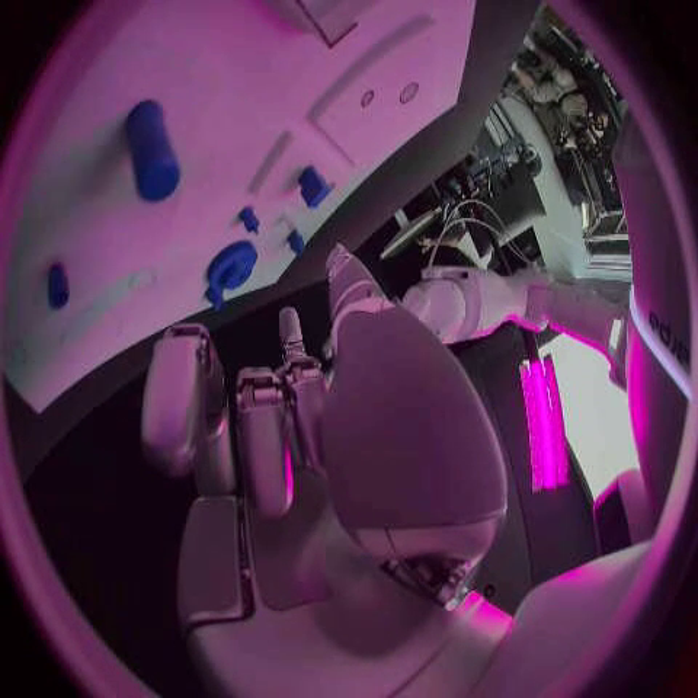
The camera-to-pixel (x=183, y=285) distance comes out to 154 mm.
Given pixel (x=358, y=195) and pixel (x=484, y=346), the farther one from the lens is pixel (x=484, y=346).
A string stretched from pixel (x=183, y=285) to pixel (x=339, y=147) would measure 182 mm.
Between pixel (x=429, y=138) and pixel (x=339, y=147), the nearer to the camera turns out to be pixel (x=339, y=147).
